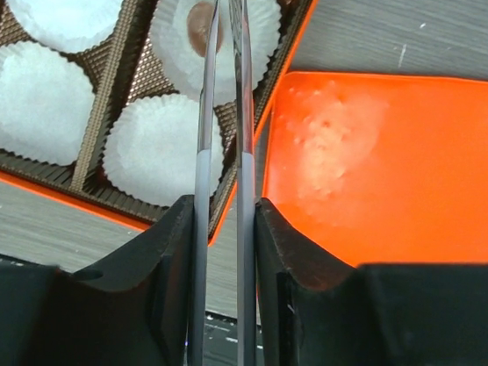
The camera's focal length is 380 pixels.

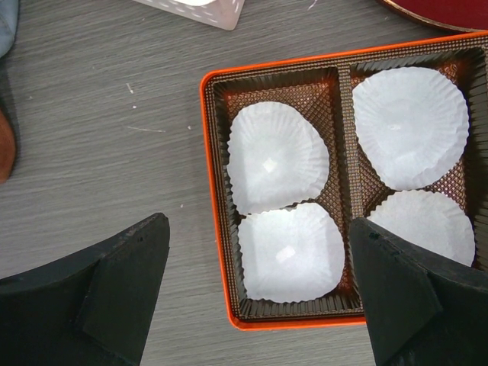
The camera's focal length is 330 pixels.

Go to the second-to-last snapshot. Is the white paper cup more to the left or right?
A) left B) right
A)
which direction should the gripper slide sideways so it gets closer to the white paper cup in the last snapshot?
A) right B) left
A)
